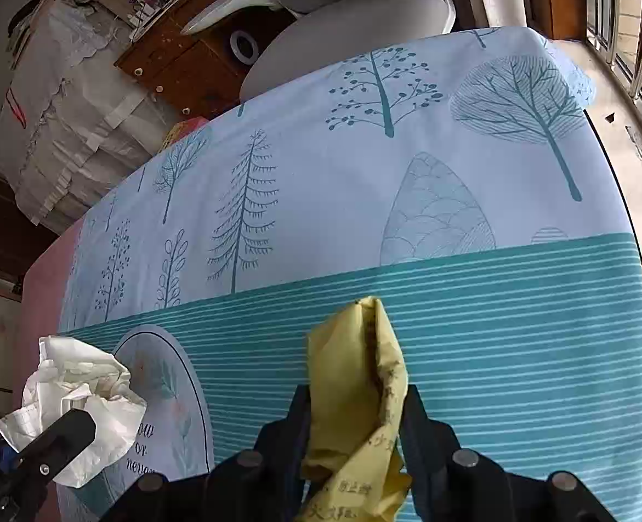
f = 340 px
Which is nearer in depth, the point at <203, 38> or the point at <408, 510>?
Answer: point at <408, 510>
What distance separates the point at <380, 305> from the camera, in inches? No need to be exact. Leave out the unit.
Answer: 4
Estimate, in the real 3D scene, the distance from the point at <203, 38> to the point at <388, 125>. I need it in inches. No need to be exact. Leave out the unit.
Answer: 44
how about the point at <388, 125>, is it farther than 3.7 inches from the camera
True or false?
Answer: true
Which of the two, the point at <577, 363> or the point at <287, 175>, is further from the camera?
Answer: point at <287, 175>
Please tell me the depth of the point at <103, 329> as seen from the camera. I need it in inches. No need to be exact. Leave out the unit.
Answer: 12
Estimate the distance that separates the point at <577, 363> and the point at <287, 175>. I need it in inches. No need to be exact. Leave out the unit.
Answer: 8
